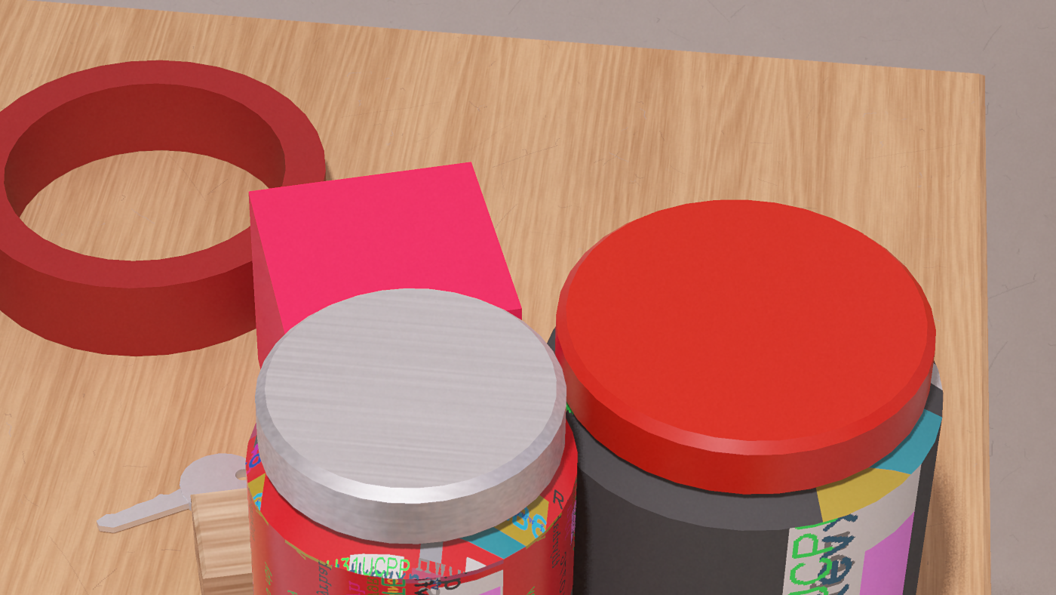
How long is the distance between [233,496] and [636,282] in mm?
142

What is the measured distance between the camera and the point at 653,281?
25.18 inches

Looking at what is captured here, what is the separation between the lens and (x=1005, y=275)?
7.324 feet

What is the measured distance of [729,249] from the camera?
648 mm

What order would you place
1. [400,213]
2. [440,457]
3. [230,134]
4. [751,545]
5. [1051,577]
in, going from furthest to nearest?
[1051,577] > [230,134] > [400,213] > [751,545] > [440,457]

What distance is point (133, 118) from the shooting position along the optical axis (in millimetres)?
857

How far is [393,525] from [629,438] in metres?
0.062

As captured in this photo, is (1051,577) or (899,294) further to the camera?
(1051,577)

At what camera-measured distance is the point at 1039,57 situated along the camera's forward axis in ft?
7.984

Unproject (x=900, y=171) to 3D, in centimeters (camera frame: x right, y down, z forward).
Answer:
(10.6, -3.6, 86.4)

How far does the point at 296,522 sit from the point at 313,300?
0.493 ft

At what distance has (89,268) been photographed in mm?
790

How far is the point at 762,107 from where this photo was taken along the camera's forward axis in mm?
885

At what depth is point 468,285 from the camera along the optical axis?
0.737m

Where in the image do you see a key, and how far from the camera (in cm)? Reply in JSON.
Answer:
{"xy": [191, 482], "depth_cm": 76.1}

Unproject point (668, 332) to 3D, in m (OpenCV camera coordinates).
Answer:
(0.029, 0.007, 0.628)

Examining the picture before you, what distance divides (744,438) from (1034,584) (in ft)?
4.707

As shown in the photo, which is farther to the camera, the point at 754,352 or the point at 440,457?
the point at 754,352
